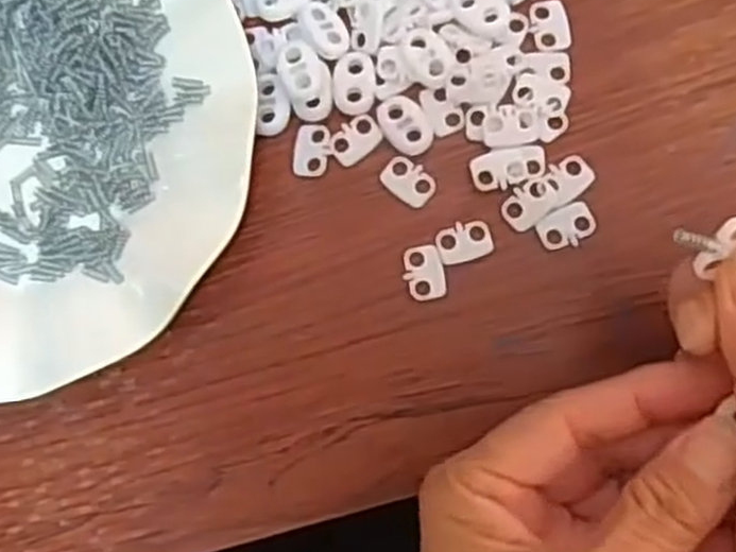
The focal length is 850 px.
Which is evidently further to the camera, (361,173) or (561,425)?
(361,173)

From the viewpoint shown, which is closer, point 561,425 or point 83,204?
point 561,425

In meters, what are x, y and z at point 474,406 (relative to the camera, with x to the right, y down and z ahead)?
(0.035, 0.044, 0.291)

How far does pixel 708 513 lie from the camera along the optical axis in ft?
0.71

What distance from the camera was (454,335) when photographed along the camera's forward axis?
29.3 centimetres

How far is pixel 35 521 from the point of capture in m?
0.29

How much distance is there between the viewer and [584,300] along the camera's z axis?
0.29 metres

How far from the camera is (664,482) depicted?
22.1 cm

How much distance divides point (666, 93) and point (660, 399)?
121mm

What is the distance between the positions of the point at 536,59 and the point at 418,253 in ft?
0.26

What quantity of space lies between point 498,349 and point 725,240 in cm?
9.7

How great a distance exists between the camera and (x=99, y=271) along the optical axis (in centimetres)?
29.3

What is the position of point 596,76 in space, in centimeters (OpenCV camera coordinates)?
(7.8, -6.9, 30.2)

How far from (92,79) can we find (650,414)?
216 millimetres

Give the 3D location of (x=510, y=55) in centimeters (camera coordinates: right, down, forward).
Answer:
(4.9, -7.7, 30.2)

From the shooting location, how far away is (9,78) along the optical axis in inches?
12.16

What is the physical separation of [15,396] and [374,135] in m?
0.15

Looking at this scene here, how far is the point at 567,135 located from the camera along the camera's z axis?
300mm

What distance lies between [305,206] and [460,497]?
0.387 ft

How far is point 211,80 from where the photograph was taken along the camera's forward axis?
294 millimetres
